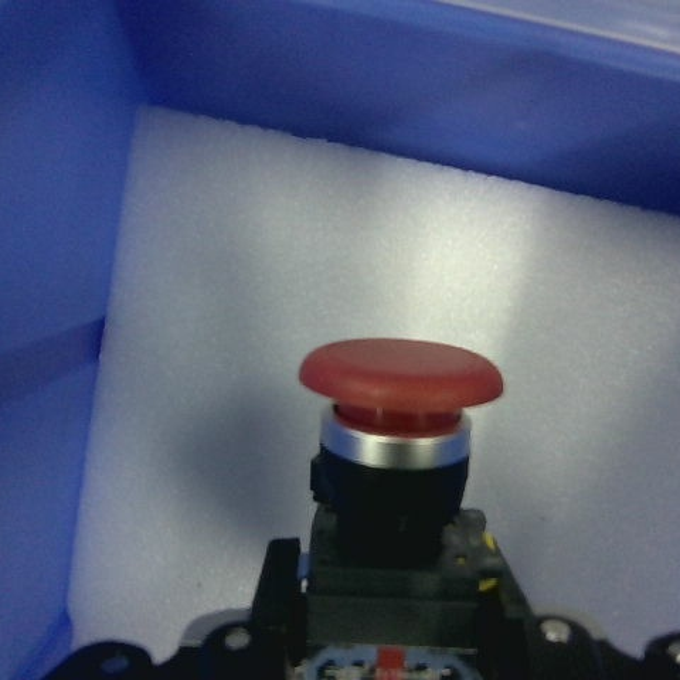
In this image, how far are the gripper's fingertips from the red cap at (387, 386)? 6.1 cm
